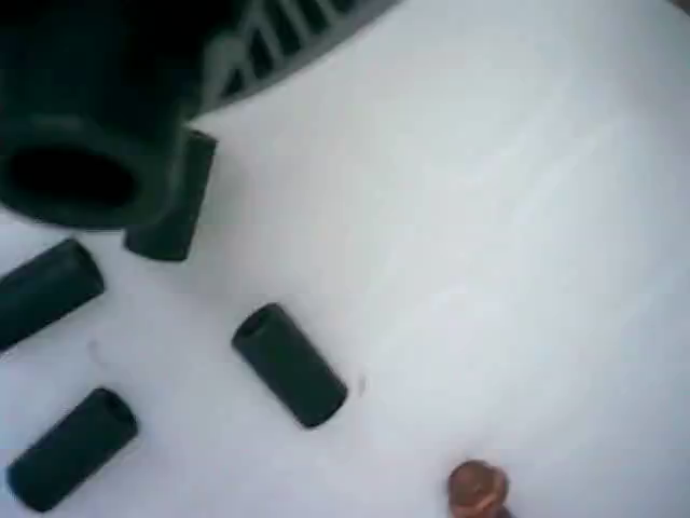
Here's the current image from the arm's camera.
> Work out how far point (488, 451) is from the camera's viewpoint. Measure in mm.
276 millimetres
